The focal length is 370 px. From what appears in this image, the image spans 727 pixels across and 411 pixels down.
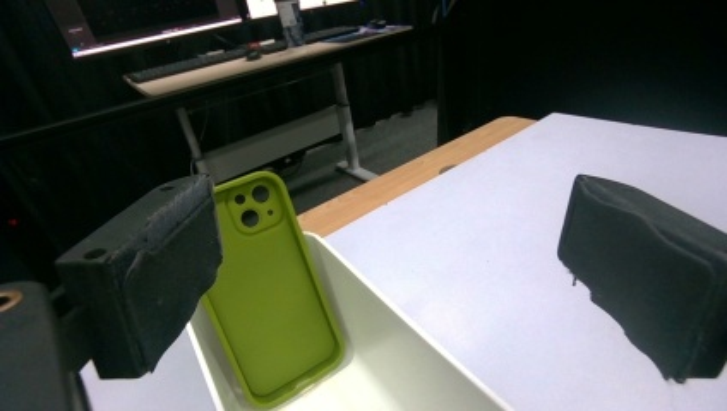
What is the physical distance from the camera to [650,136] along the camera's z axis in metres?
0.532

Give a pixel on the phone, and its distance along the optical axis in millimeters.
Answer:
(273,300), 258 millimeters

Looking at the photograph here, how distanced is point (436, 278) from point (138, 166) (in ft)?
5.631

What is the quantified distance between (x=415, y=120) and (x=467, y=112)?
3.477ft

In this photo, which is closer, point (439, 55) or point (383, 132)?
point (439, 55)

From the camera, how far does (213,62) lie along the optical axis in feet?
4.335

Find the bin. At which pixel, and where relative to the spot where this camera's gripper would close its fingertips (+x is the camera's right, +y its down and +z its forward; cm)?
[403, 360], offset (1.8, 9.0, 9.8)

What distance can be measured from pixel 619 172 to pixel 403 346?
1.364 feet

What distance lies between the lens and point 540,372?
0.254 metres

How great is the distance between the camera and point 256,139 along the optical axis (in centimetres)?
173.3

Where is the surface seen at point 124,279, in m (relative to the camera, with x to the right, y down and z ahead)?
(-0.039, 0.012, 0.061)

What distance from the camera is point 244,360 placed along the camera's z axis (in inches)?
9.84

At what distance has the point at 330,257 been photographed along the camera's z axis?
0.824 feet

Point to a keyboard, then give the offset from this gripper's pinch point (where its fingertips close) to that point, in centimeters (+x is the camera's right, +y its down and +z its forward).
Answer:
[198,65], offset (-58.0, -48.3, 118.0)

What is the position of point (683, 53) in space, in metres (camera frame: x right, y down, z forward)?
(0.811, -0.386, 0.937)

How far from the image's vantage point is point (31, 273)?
3.632 ft

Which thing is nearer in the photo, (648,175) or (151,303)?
(151,303)

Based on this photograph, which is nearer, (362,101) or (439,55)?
(439,55)

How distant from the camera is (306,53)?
122.7 cm

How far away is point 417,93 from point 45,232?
2248 millimetres
